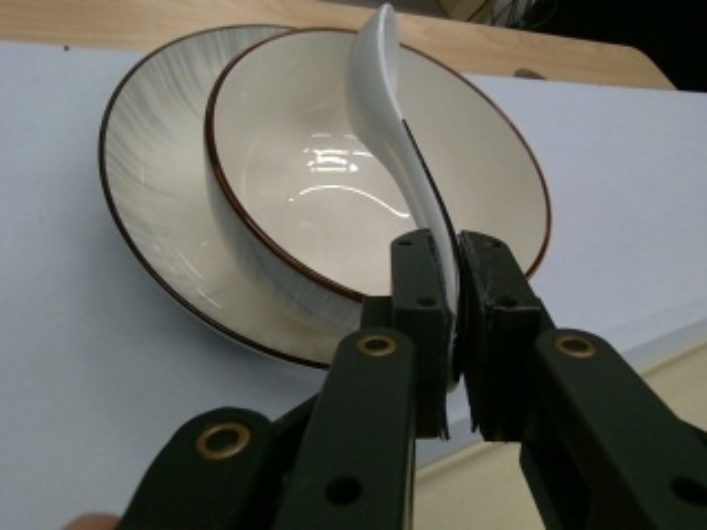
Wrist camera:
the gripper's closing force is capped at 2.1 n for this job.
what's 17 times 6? it's 102.
How far into the scene is the spot @ (151, 155), counting from the camera? [cm] Answer in JSON. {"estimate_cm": 18.7}
Is the bowl @ (294, 166) less than 50 cm from the camera? Answer in JSON. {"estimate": true}
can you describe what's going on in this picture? a black gripper is holding a white spoon upright in front of some pale, dark-rimmed dishes. one deep dish is sitting in a wider one on a pale surface, with a wooden edge behind them.
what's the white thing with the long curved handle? it's a spoon, with a dark line along the edge of its handle.
What distance is pixel (520, 330) from the camera at? [cm] Answer in JSON. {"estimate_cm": 7.9}
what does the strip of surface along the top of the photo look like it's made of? it looks like light-coloured wood.
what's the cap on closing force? the closing force is capped at 2.1 n.
Pixel (628, 38) vs pixel (312, 76): is the first one nearer the camera? Answer in JSON. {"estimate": false}
